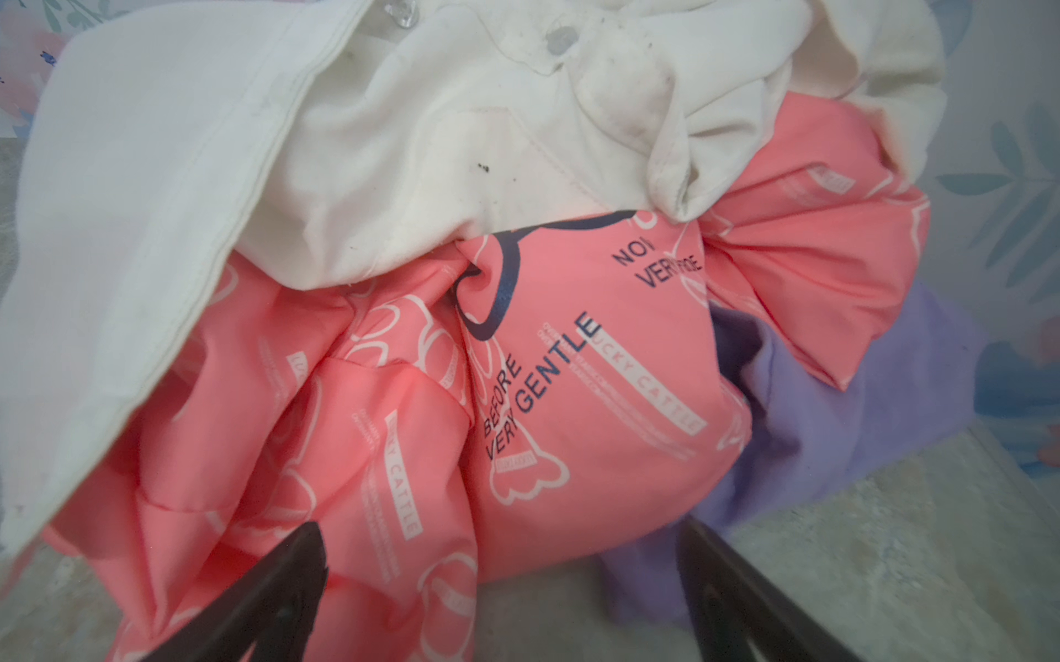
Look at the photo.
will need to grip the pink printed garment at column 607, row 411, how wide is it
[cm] 7.7cm
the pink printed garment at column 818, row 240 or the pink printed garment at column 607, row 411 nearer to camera the pink printed garment at column 607, row 411
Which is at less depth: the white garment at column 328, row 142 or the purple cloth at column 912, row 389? the white garment
